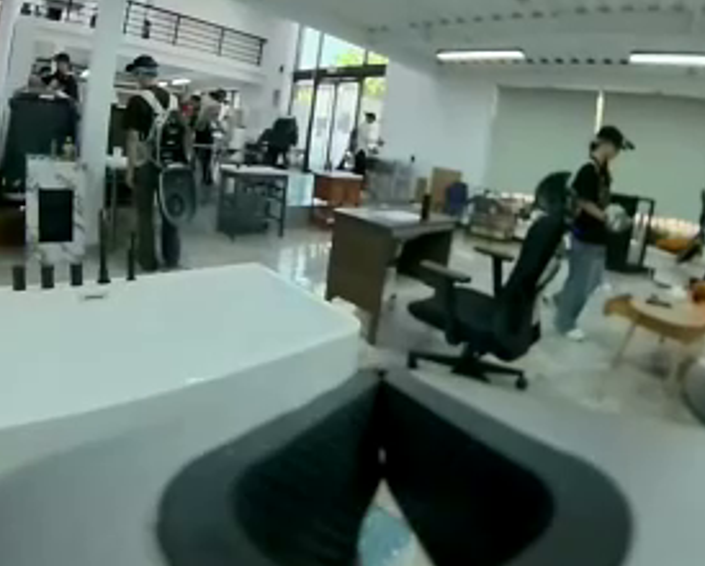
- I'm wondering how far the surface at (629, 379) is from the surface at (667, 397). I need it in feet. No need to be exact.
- 1 ft
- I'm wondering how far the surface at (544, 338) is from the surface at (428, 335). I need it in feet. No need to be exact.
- 3 ft
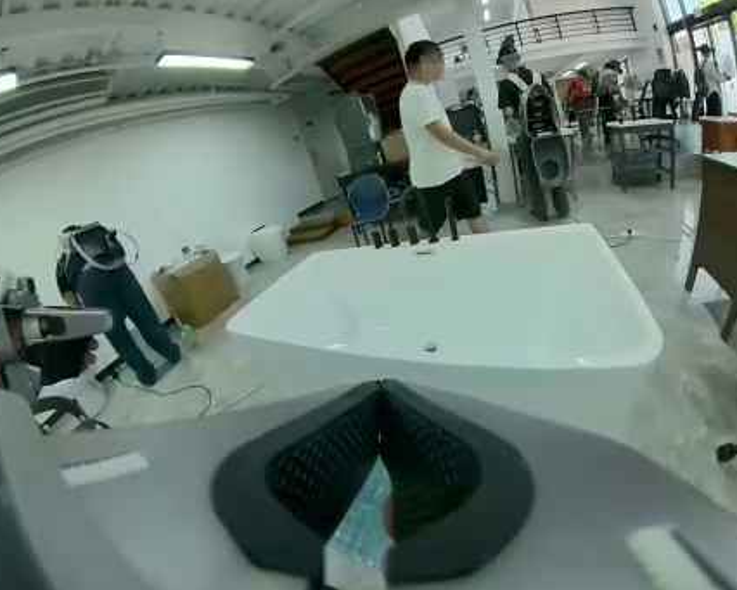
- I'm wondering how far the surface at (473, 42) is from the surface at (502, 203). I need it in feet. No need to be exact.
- 7 ft
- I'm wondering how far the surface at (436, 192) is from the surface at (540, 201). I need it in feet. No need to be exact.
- 4 ft
